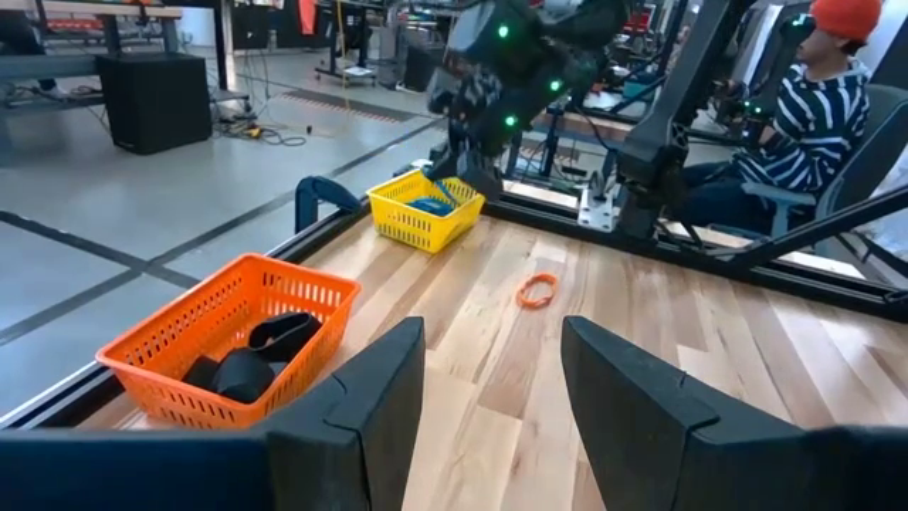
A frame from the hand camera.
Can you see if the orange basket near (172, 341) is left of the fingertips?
yes
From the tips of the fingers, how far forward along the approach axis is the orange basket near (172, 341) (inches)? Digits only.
7.5
